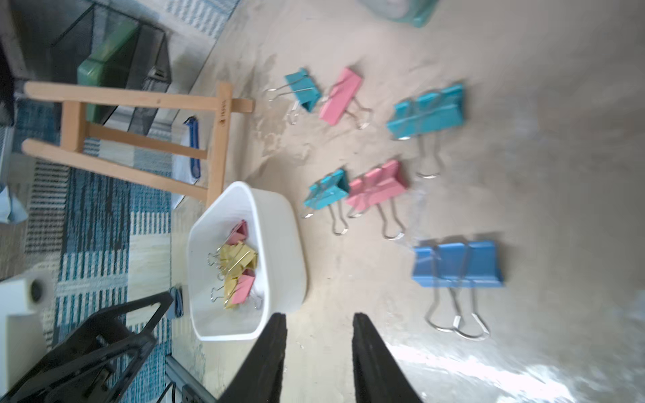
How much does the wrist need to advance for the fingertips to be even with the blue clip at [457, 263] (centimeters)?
5.7
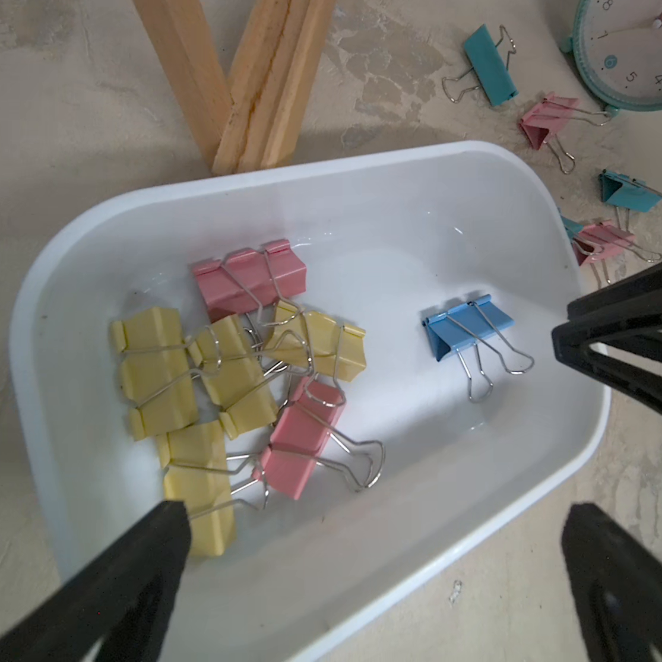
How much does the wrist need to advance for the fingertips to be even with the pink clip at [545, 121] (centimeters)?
28.0
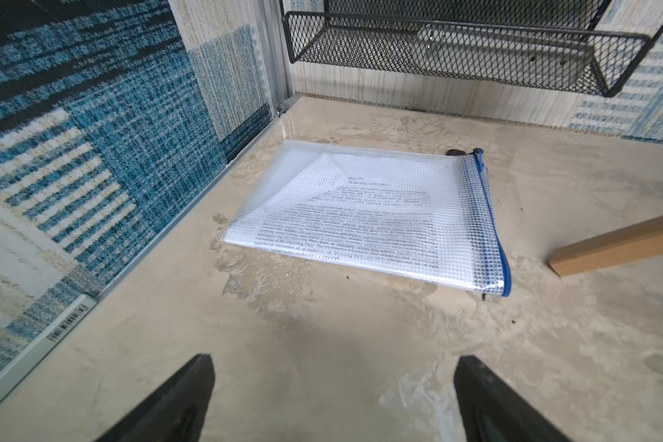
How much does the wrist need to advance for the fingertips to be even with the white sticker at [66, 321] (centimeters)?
8.1
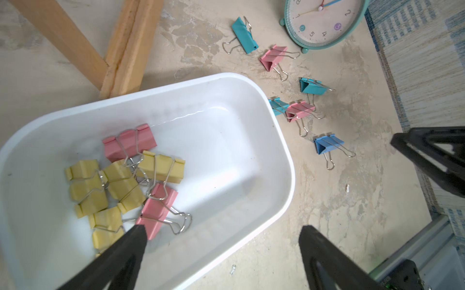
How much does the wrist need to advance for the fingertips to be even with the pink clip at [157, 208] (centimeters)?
6.5
